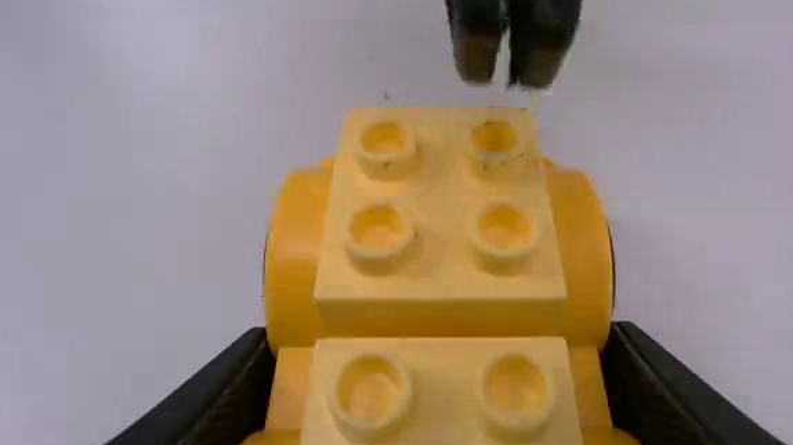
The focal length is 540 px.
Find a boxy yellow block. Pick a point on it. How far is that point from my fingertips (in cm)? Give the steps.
Where the fingertips would meet: pixel (447, 357), depth ~ 9.5 cm
Boxy yellow block: pixel (422, 411), depth ~ 6.2 cm
Ahead = object depth - fingertip depth = 6.2 - 9.5 = -3.3 cm
Right of the fingertips ~ -0.3 cm
Down from the fingertips ~ -0.6 cm
Straight-line distance = sqrt(ahead**2 + right**2 + down**2) = sqrt((-3.3)**2 + (-0.3)**2 + (-0.6)**2) = 3.4 cm
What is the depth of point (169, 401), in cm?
6.6
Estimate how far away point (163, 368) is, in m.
0.10
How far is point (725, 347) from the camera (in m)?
0.11
